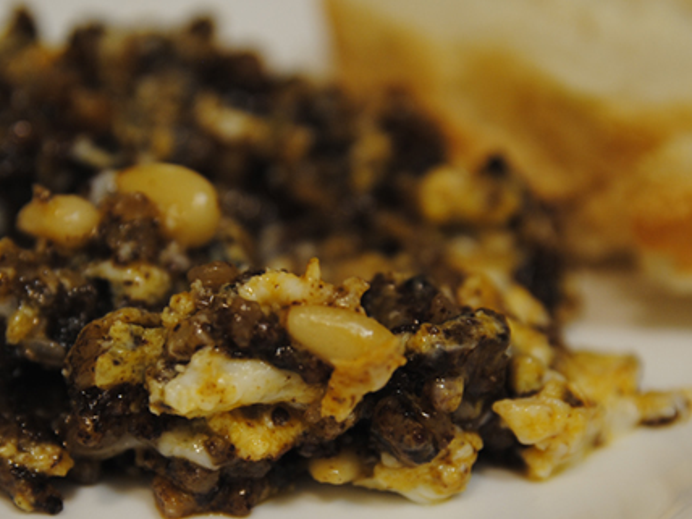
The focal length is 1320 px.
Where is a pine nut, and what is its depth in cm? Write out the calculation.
Pixel: (338, 333)
Opposite edges: (288, 322), (396, 345)
Size in pixels = √((396 − 288)² + (345 − 322)²) = 110 px
Physical size ≈ 1.1 cm
Distance from the camera = focal length × physical size / size in pixels = 1320 × 1.1 / 110 = 13.2 cm
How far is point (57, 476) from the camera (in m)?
0.14
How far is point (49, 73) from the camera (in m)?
0.17
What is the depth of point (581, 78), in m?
0.19
